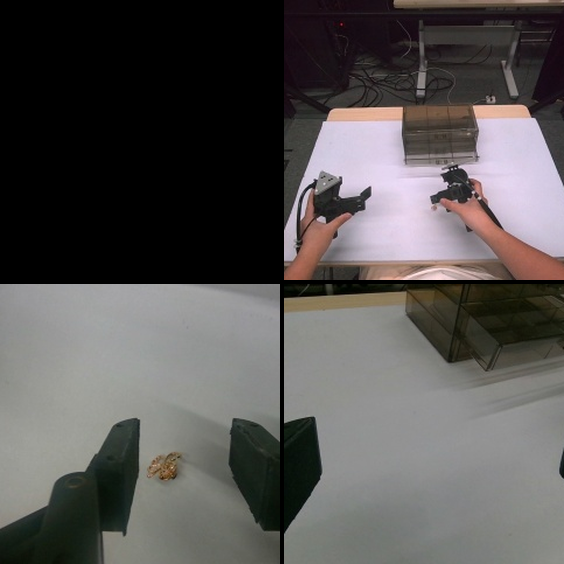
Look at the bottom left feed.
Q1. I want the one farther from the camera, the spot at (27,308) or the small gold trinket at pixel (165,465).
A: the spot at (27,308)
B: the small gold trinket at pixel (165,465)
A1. A

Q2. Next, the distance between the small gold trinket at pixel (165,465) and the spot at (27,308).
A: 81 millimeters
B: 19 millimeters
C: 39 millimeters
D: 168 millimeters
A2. D

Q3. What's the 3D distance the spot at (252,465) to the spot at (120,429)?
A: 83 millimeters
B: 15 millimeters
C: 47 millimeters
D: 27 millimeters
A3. C

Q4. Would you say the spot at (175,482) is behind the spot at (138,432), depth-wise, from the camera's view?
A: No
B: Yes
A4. B

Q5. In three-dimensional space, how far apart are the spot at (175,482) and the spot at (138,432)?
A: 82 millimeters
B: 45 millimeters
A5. B

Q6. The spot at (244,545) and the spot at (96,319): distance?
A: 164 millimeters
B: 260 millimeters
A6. A

